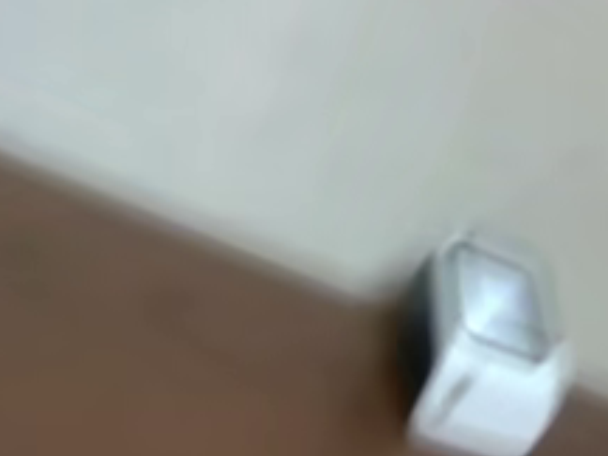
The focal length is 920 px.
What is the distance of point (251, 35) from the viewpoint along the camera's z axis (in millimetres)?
590

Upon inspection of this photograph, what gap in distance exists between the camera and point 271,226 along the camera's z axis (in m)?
0.649

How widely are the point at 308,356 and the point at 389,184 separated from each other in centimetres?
13.8

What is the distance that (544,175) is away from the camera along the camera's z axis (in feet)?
2.100

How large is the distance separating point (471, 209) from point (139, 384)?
277 mm

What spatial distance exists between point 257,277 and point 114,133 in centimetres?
13.0

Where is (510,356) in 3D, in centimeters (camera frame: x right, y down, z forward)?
(12.7, 7.9, 55.3)

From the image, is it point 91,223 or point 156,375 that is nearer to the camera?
point 156,375

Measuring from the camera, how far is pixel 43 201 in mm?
594

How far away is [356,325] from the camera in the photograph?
0.639 metres

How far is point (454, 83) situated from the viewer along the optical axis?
1.994ft

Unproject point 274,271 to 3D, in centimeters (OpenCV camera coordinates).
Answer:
(-1.7, 3.0, 65.0)

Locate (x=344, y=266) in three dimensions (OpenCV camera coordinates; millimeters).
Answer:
(32, 27, 665)

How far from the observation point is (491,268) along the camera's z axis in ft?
1.976

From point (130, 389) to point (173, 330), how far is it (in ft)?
0.214

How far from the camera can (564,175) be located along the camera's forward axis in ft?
2.102

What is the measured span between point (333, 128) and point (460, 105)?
0.087 meters

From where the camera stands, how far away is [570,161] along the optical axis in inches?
25.05

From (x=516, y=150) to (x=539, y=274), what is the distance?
0.104m

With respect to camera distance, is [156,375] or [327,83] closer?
[156,375]
